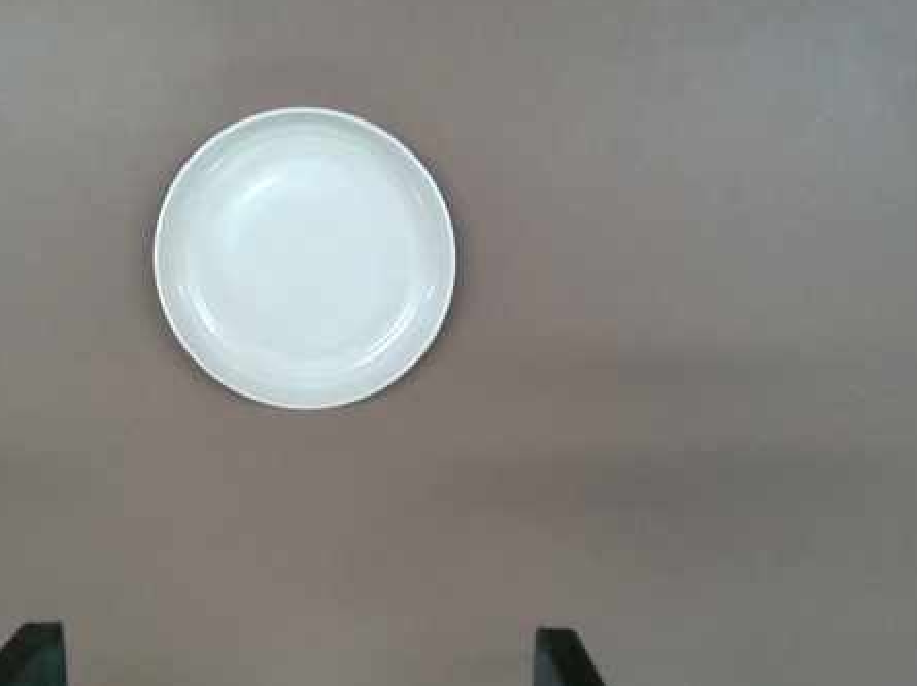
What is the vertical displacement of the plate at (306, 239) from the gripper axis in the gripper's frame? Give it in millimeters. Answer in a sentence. In the gripper's frame, the plate sits relative to its pointing line, up or down, at 93 millimeters up.
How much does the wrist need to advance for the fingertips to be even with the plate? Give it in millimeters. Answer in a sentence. Looking down the gripper's axis, the fingertips are behind the plate by 391 millimeters.
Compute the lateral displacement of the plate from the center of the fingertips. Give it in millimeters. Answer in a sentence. The arm's lateral step to align the jaws with the plate is 22 millimeters left.
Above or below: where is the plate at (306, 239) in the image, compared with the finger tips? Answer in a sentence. In the image, the plate at (306, 239) is above the finger tips.
